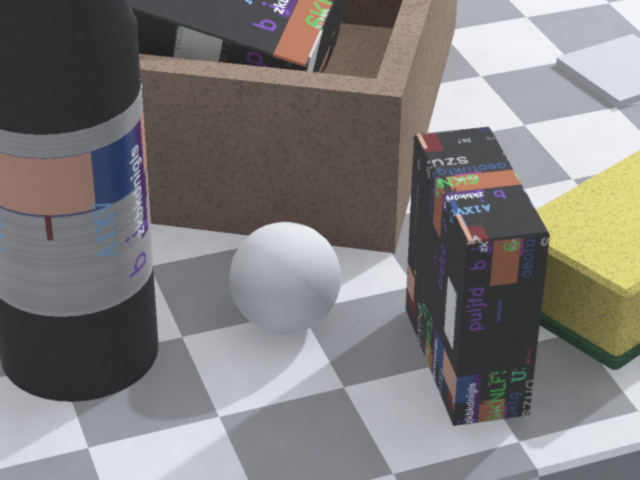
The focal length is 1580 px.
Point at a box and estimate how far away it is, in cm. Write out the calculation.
Pixel: (474, 274)
Opposite edges: (469, 423), (484, 127)
Size in pixels = sqrt((484 - 469)^2 + (423 - 127)^2) = 296 px
Actual size ≈ 10.8 cm
Depth = focal length * actual size / size in pixels = 1580 * 10.8 / 296 = 57.6 cm
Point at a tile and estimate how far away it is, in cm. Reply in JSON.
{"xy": [608, 69], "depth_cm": 77.3}
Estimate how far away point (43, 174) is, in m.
0.52
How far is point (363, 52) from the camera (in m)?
0.79
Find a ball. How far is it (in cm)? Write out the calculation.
Pixel: (285, 277)
Opposite edges: (285, 222), (285, 333)
Size in pixels = 333 - 222 = 111 px
Actual size ≈ 4.2 cm
Depth = focal length * actual size / size in pixels = 1580 * 4.2 / 111 = 59.8 cm
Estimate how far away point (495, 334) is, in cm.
54.7
